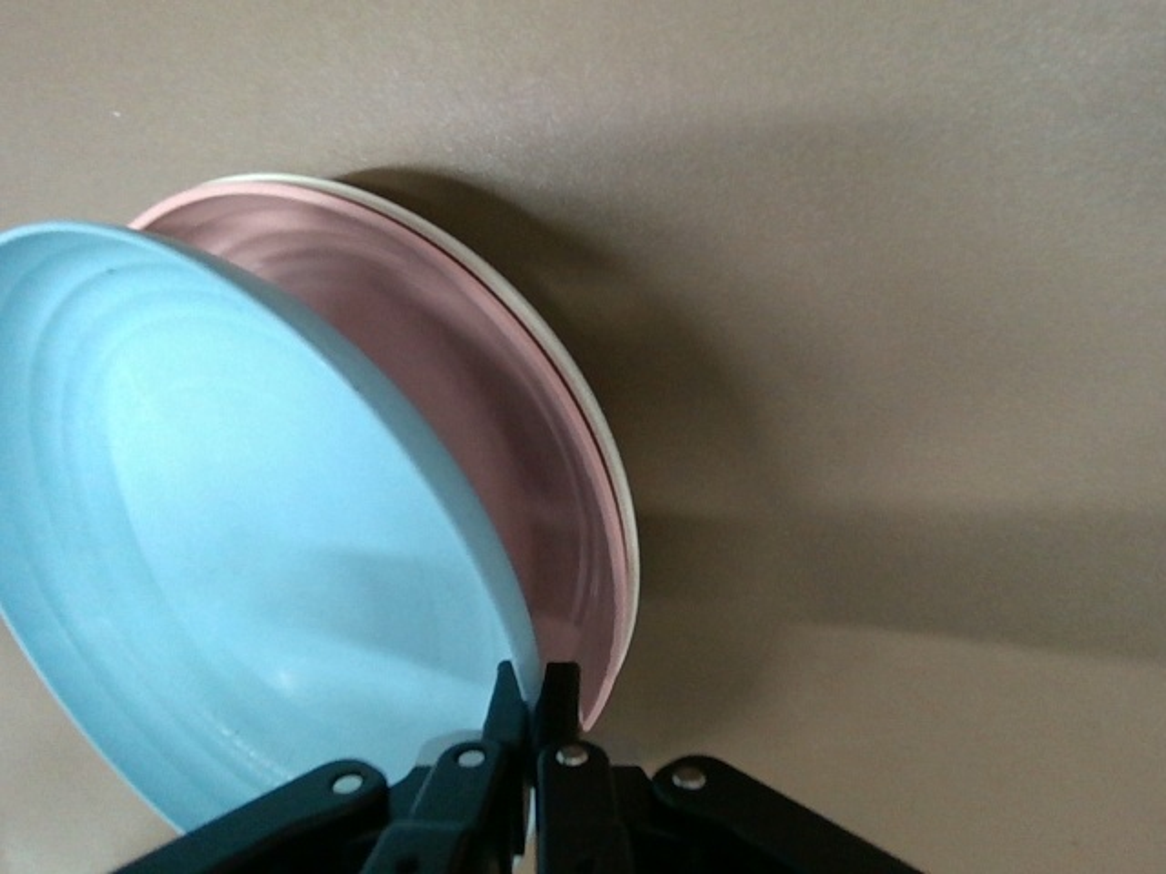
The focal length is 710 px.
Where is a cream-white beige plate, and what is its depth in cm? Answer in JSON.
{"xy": [622, 518], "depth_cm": 18.4}
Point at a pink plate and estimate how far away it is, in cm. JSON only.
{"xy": [474, 421], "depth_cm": 19.8}
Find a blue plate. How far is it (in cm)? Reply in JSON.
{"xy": [237, 545], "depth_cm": 20.8}
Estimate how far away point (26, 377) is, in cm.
18.8
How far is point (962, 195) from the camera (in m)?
0.150
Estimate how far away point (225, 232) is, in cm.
19.6
